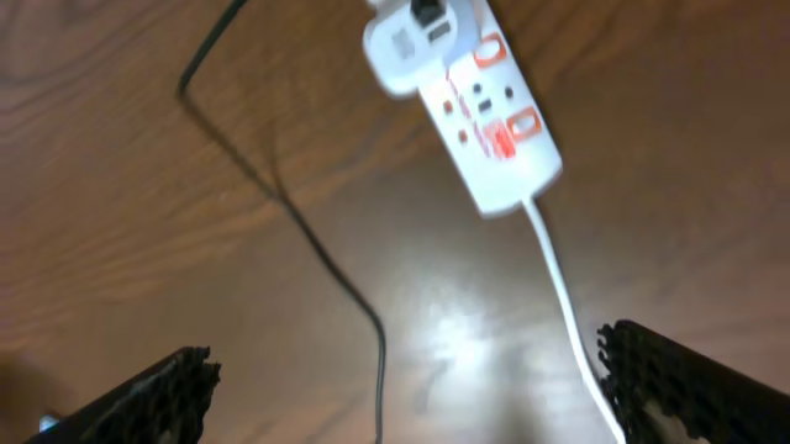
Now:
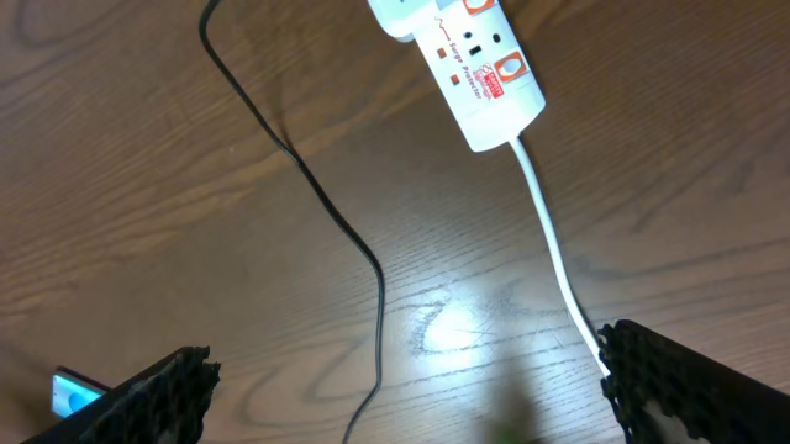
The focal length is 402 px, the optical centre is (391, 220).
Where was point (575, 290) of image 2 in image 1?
[590, 355]
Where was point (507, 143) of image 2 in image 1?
[520, 202]
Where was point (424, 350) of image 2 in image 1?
[427, 411]
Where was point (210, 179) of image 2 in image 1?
[201, 226]
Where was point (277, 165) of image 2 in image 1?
[270, 215]
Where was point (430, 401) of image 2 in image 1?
out of view
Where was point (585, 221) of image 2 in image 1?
[603, 285]
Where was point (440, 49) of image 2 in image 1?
[446, 102]
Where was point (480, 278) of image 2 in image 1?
[489, 340]
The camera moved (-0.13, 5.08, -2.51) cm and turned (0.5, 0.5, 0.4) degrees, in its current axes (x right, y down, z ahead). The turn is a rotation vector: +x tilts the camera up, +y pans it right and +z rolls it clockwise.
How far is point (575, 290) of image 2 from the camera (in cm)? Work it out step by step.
Match in image 1: (590, 355)
Lens distortion: small
With the camera's turn undone = (590, 355) rotated by (-0.5, -0.5, -0.4) degrees = (587, 357)
Shift in y = 357 - 290 = 67 px
Pixels from centre = 357 - 220 = 137 px
Depth = (focal length * move down - pixels from centre * move ahead) / shift = (402 * 5.08 - 137 * (-2.51)) / 67 = (2042.16 - (-343.87)) / 67 = 2386.03 / 67 = 35.6 cm
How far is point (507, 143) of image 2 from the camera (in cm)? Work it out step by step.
Match in image 1: (520, 202)
Lens distortion: small
With the camera's turn undone = (520, 202) rotated by (-0.5, -0.5, -0.4) degrees = (516, 205)
Shift in y = 205 - 143 = 62 px
Pixels from centre = 205 - 220 = -15 px
Depth = (focal length * move down - pixels from centre * move ahead) / shift = (402 * 5.08 - (-15) * (-2.51)) / 62 = (2042.16 - 37.65) / 62 = 2004.51 / 62 = 32.3 cm
